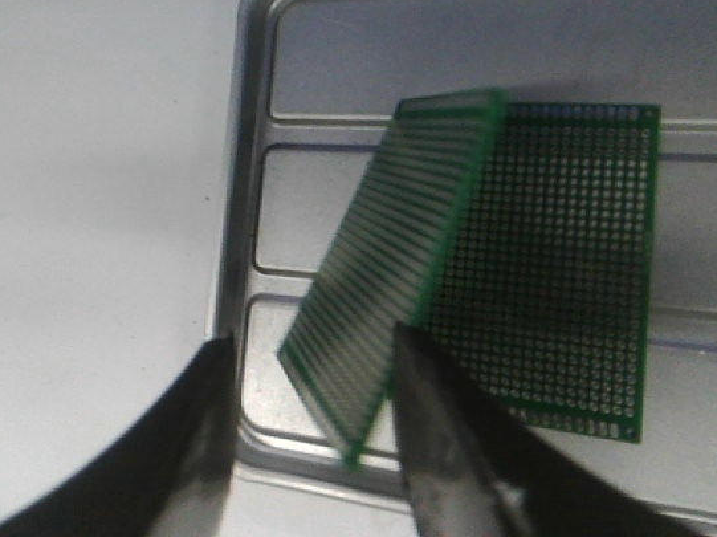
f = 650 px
With respect to the fingers, the tray seen at (x=578, y=16) is located on the right.
